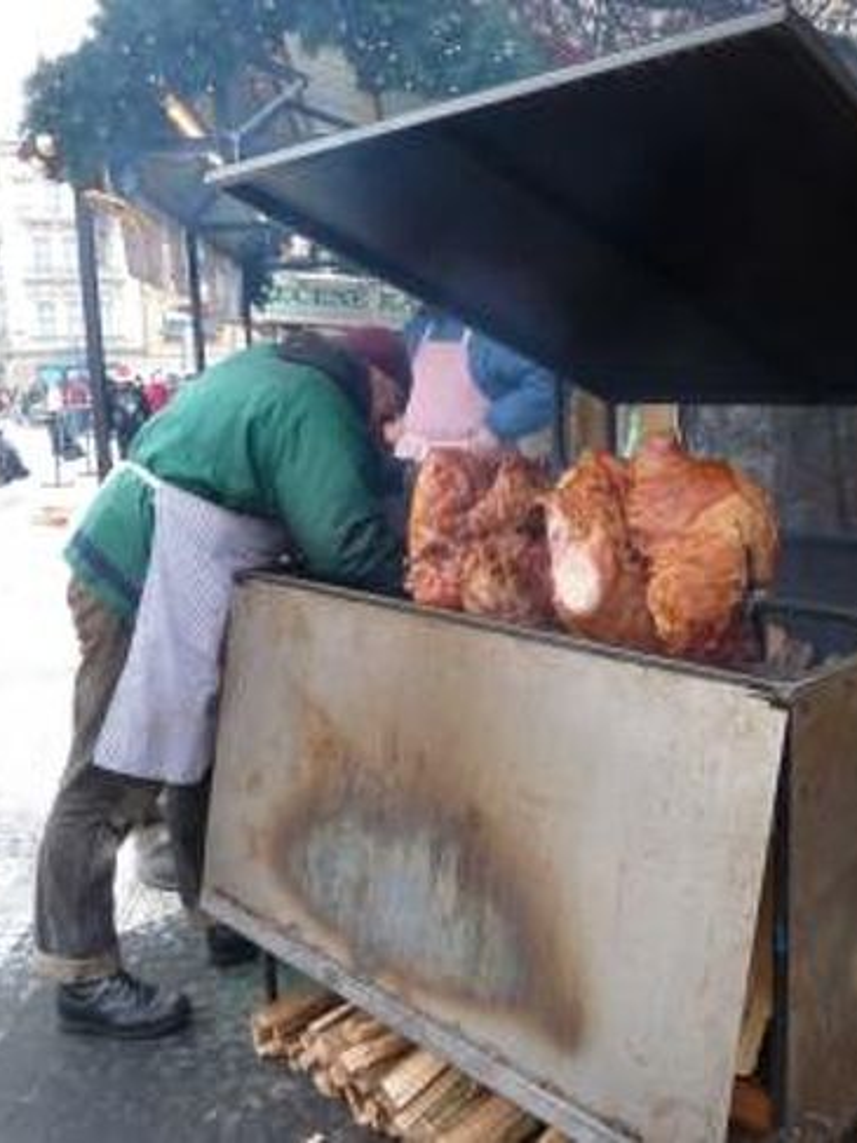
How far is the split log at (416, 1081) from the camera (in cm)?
282.2
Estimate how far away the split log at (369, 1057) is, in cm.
293.0
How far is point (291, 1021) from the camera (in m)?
3.240
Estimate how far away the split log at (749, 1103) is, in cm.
228.3
